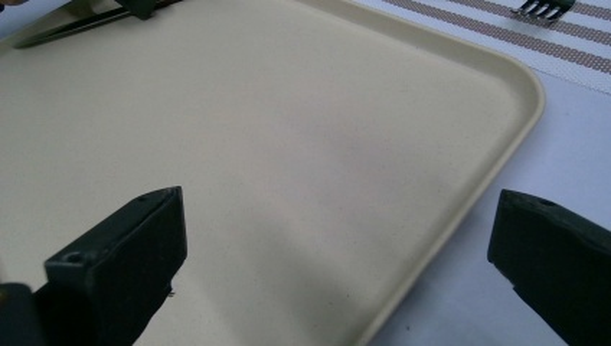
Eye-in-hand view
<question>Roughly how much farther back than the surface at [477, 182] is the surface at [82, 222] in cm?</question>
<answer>2.9</answer>
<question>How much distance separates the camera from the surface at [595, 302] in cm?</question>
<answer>6.2</answer>
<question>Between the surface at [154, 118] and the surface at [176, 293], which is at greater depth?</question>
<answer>surface at [154, 118]</answer>
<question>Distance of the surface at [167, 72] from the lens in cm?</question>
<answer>22.7</answer>
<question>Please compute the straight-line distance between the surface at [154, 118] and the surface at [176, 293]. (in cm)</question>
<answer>11.6</answer>
